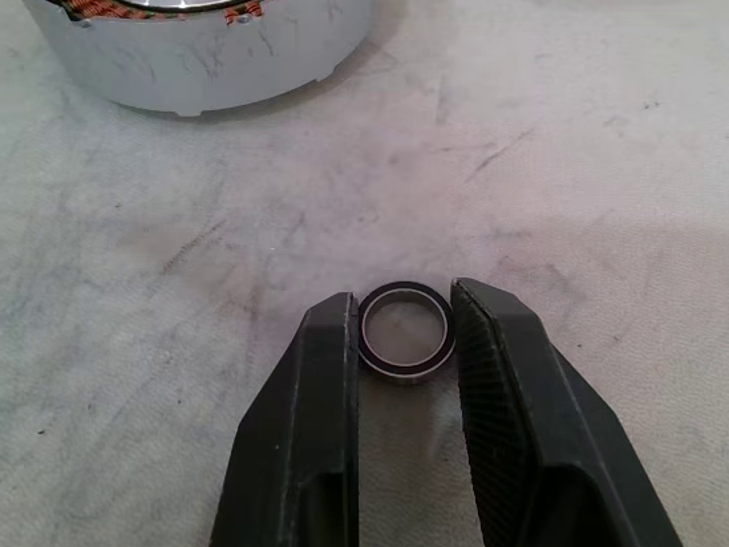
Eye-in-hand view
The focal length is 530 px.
From the camera, how far is the point at (515, 331) (cm)? A rough figure will do. Tell me briefly. Approximately 8 cm.
From the camera, how far is the point at (656, 137) (cm)? A rough figure will do. Tell me briefly. Approximately 13 cm.
From the camera, how far is the point at (384, 543) (cm)? A rough figure will do. Tell me briefly. Approximately 8 cm.
From the camera, how far is the point at (128, 64) (cm)? A rough figure will do. Tell me briefly. Approximately 12 cm.
From the camera, how far is the point at (424, 52) (cm)? A rough figure will do. Tell me briefly. Approximately 15 cm.
